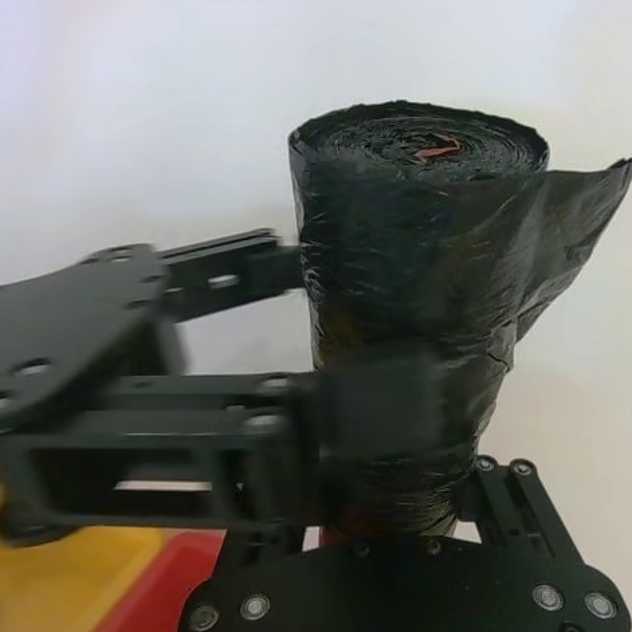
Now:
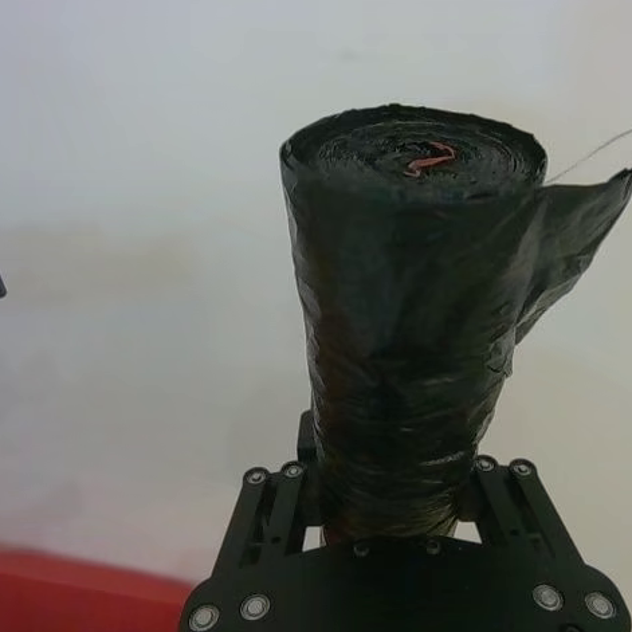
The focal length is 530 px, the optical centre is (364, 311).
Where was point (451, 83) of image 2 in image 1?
out of view
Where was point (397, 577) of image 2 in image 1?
on the gripper
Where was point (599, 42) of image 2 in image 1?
out of view
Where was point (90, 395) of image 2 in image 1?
hidden
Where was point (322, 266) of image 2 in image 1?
on the gripper
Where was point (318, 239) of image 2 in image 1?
on the gripper
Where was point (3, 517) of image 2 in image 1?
hidden
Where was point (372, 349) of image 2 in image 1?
on the gripper
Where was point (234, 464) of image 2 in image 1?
hidden
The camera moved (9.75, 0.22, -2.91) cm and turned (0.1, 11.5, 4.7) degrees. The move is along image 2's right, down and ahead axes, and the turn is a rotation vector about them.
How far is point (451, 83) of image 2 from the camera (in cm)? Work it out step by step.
Same point in image 1: out of view, so can't triangulate
Estimated depth ≈ 20.8 cm
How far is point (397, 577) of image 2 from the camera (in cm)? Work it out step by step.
Same point in image 1: it moves with the camera, so can't triangulate
Estimated depth ≈ 9.9 cm
